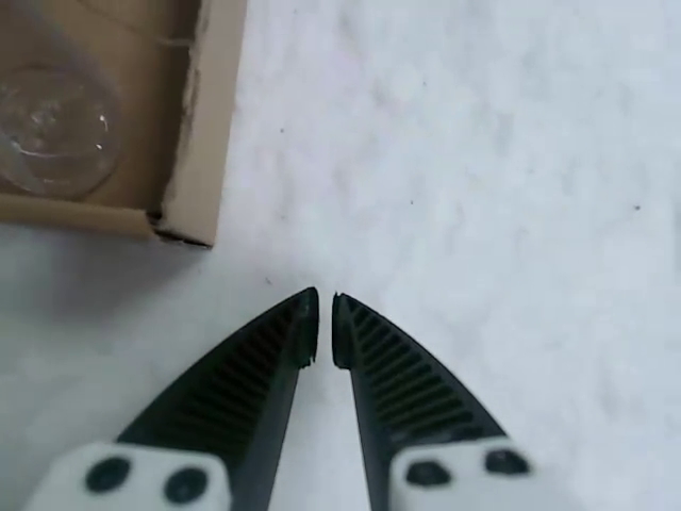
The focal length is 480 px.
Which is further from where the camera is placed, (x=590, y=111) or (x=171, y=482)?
(x=590, y=111)

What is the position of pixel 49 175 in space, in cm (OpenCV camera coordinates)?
(-9.1, -2.4, 14.5)

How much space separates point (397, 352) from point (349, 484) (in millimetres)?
64

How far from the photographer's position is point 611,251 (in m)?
0.166

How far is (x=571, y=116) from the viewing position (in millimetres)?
171

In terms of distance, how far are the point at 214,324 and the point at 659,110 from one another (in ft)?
0.568

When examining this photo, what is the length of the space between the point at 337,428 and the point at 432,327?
44mm

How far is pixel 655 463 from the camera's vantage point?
0.156 m

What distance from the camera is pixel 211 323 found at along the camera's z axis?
0.153 m

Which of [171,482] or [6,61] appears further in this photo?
[6,61]

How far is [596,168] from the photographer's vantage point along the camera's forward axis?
169 mm

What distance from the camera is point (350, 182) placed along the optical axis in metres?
0.162

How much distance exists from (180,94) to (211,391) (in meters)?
0.103

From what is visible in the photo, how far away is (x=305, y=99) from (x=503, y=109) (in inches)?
2.74

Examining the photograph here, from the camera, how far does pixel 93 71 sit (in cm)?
15.1

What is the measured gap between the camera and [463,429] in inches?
3.51

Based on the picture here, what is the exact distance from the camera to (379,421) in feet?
0.302

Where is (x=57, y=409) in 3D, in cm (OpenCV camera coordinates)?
(-9.0, 4.7, 14.7)

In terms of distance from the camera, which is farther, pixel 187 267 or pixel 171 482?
pixel 187 267

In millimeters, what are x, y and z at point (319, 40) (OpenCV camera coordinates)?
(-11, -75, 168)

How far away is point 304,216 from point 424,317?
0.052m
